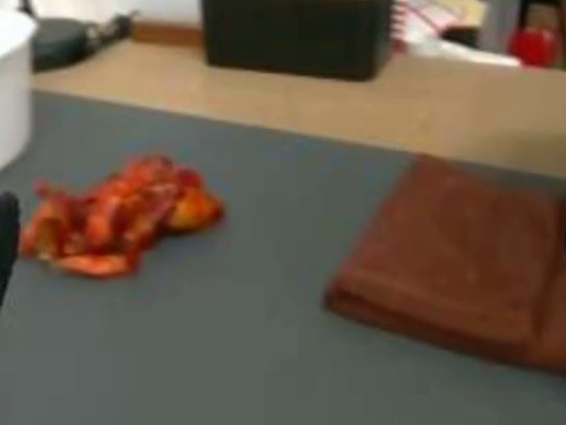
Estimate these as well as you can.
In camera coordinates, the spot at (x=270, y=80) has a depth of eighty-three centimetres.
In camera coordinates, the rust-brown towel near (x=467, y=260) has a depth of forty-seven centimetres.
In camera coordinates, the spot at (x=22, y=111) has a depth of sixty-six centimetres.
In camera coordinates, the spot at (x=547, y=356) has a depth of forty centimetres.
